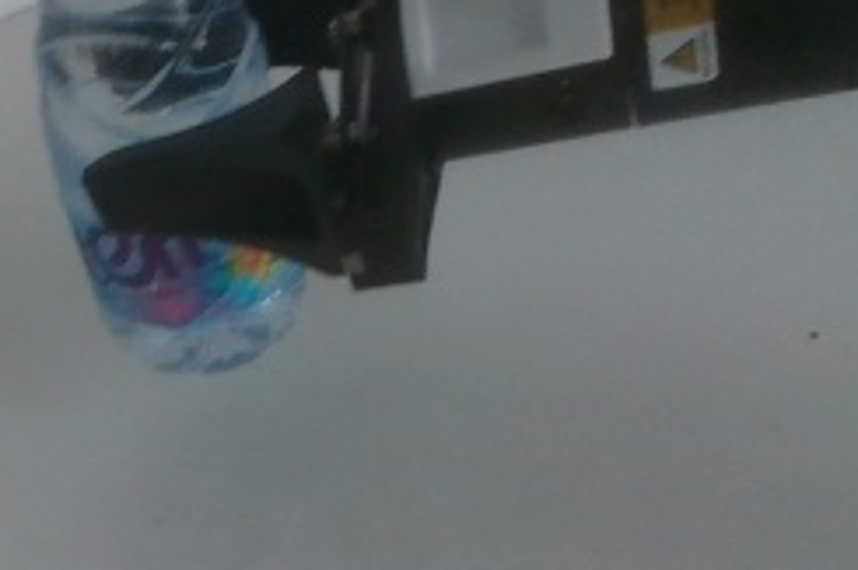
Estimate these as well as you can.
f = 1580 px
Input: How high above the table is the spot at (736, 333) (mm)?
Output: 0 mm
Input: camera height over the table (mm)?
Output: 388 mm
